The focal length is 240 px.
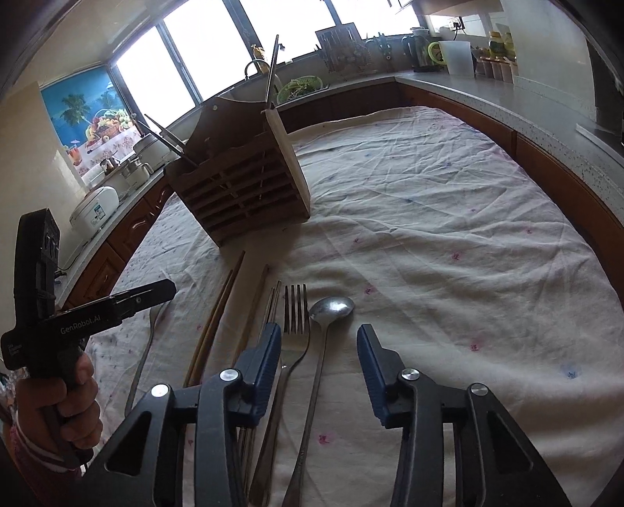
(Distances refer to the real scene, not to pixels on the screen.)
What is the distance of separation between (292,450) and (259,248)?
0.216 meters

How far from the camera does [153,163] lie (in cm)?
136.2

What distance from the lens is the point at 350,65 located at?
1.093 metres

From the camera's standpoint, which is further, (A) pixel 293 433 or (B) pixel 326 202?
(B) pixel 326 202

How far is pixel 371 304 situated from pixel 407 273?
1.55 inches

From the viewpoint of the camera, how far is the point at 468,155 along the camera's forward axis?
263mm

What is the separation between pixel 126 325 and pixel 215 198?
0.248 meters

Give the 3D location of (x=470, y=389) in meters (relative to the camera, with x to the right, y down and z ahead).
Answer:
(0.056, 0.044, 0.066)

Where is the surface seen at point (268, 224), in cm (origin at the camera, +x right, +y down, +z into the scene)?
(-6.2, -5.6, 30.0)

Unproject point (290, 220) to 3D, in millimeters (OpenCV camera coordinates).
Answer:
(-33, -59, 295)

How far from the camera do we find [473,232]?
0.182 m

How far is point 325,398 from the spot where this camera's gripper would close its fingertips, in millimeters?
50

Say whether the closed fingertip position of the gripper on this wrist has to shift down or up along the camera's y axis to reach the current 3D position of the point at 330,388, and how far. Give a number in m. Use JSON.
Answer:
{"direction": "down", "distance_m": 0.043}

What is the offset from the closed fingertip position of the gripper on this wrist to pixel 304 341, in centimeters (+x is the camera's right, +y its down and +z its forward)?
(-1.1, 1.9, 4.7)

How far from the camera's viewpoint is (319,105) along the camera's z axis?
101.5cm

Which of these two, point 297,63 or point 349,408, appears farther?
point 297,63

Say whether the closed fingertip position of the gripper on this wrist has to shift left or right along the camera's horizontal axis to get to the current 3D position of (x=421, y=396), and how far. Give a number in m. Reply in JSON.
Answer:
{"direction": "right", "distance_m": 0.034}

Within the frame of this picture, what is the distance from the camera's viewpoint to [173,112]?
158.4 cm

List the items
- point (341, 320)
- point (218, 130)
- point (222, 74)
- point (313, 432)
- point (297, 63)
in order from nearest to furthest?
point (313, 432) → point (341, 320) → point (218, 130) → point (297, 63) → point (222, 74)

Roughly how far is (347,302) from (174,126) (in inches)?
89.19

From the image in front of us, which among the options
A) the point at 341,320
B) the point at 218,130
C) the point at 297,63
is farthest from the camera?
the point at 297,63

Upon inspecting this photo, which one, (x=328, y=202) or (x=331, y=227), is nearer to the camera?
(x=331, y=227)

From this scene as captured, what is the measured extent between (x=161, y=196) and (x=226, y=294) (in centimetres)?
134.0

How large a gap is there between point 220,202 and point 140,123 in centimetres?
243.5

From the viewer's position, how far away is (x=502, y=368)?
0.106 metres

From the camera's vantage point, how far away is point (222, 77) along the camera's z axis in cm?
140.9

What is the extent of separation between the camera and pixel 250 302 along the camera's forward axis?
223 millimetres
